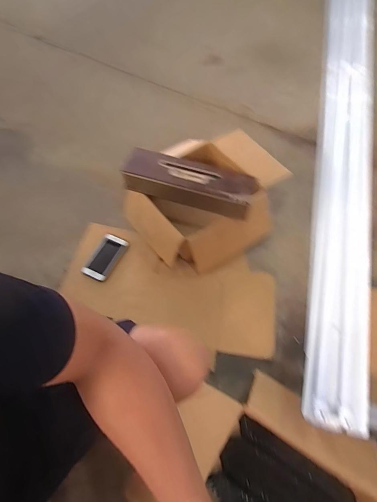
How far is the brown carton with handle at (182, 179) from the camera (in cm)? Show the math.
Edges: (123, 165), (250, 197)
Physical size across the line of sight ≈ 38.2 cm
Size in pixels = √((250 − 123)² + (197 − 165)²) = 131 px
Focal length ≈ 310 px
Distance from the camera = focal length × physical size / size in pixels = 310 × 38.2 / 131 = 90.4 cm
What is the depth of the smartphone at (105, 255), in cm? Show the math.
Edges: (119, 237), (91, 278)
Physical size across the line of sight ≈ 15.9 cm
Size in pixels = √((119 − 91)² + (278 − 237)²) = 50 px
Distance from the camera = focal length × physical size / size in pixels = 310 × 15.9 / 50 = 98.6 cm
